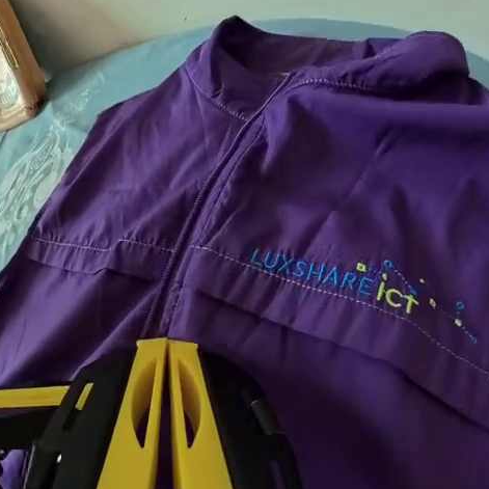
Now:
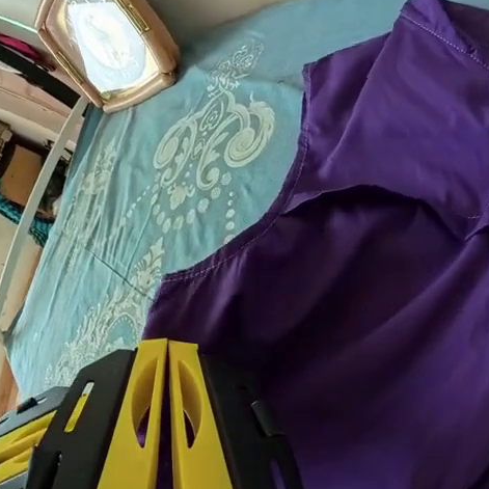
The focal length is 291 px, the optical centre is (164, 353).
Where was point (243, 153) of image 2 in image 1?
[44, 196]
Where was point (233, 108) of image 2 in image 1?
[54, 151]
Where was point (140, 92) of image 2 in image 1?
[11, 119]
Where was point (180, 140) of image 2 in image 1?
[17, 175]
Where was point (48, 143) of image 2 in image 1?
out of view
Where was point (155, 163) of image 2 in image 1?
out of view
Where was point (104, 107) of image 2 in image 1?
out of view
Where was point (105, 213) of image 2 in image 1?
out of view
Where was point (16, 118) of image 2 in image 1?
out of view
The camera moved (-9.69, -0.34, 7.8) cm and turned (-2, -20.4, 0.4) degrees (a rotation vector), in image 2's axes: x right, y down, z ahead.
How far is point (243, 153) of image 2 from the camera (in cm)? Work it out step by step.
Same point in image 1: (44, 196)
Lens distortion: too large to triangulate
Depth by eye ≈ 21.4 cm
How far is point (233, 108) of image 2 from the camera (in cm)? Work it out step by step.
Same point in image 1: (54, 151)
Lens distortion: too large to triangulate
Depth by eye ≈ 22.9 cm
